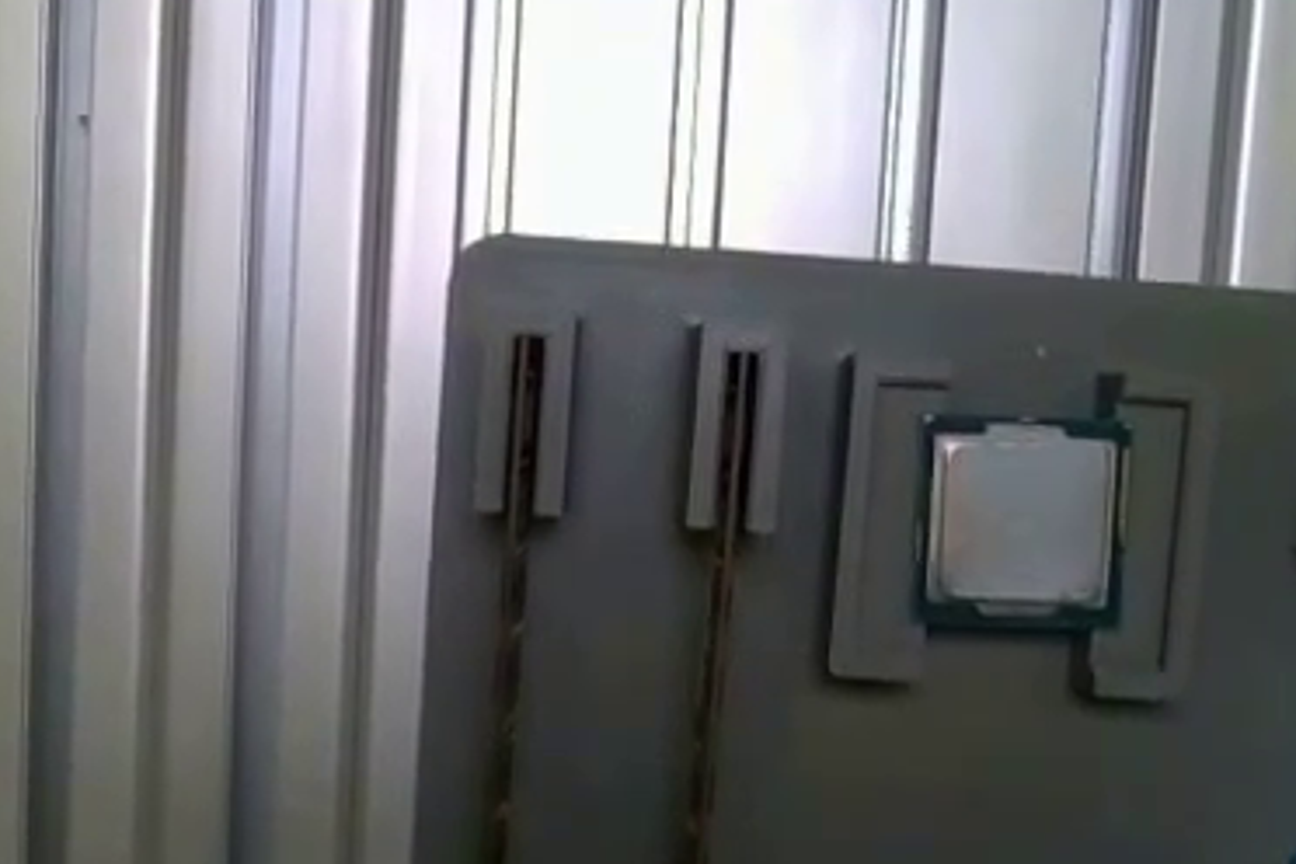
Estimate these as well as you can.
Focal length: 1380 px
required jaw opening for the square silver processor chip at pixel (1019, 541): 33 mm
